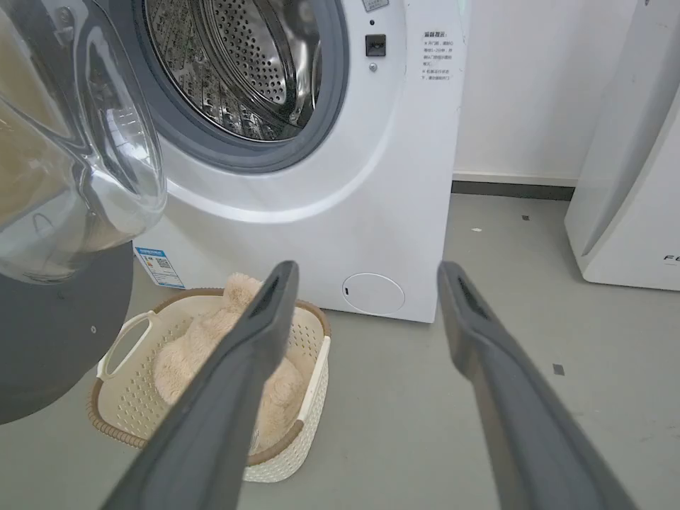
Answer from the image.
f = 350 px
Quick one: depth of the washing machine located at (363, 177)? Approximately 47.0 cm.
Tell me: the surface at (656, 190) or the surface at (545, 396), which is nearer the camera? The surface at (545, 396).
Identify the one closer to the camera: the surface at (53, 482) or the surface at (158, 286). The surface at (53, 482).
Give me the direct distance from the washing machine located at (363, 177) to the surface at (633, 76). Approximately 48.0 cm.
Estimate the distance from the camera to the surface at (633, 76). Approximately 51.3 cm.
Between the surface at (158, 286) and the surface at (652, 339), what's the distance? Approximately 102.2 cm.
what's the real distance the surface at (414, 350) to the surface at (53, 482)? Approximately 60.1 cm.
